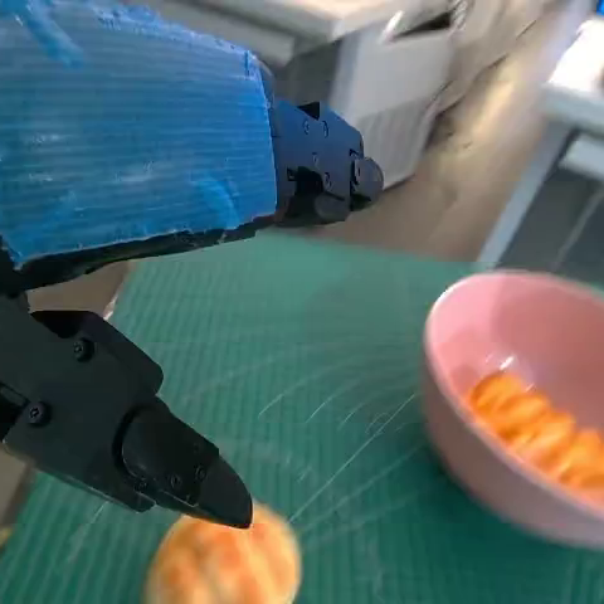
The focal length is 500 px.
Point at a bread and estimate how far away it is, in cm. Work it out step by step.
Pixel: (206, 563)
Endpoints: (156, 553), (298, 553)
Apparent span = 298 − 156 = 142 px
True span ≈ 7.1 cm
Depth = focal length × true span / apparent span = 500 × 7.1 / 142 = 25.0 cm
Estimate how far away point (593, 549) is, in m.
0.31
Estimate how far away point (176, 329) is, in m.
0.40
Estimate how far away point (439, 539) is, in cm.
30.2
